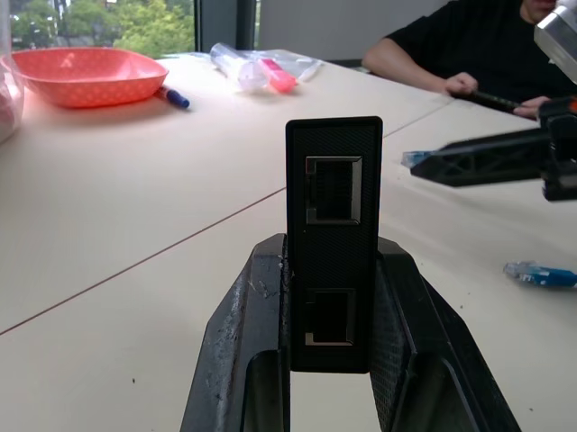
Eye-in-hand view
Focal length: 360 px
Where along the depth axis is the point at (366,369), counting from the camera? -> 3.0 in
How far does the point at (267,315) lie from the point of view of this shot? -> 2.5 in
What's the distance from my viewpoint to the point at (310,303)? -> 3.1 in
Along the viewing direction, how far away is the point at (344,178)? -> 3.0 in
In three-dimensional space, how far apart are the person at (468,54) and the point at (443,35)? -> 3.4 in
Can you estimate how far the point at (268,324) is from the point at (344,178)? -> 1.3 in
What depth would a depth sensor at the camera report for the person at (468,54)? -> 33.2 in
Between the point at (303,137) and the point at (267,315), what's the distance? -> 1.4 in
